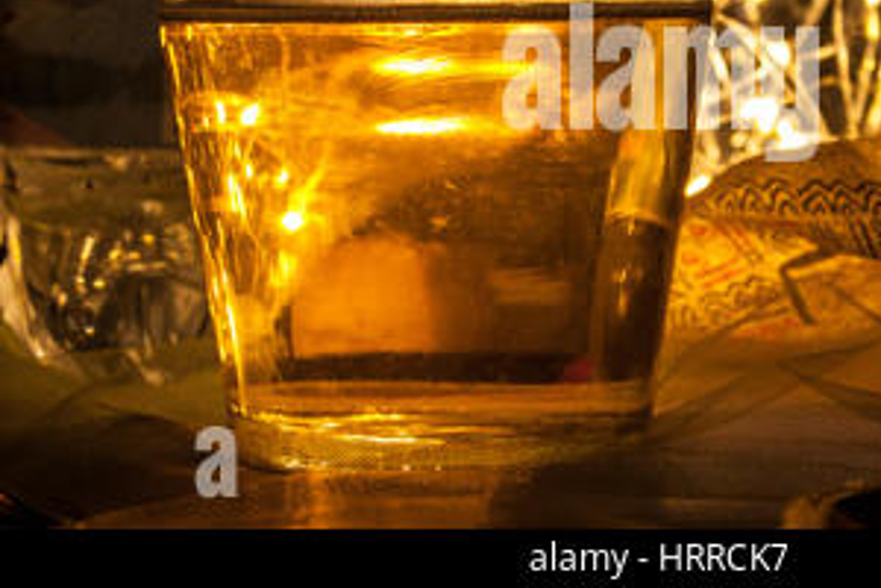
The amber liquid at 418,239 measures 114 millimeters across.
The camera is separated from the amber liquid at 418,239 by 651 millimeters.
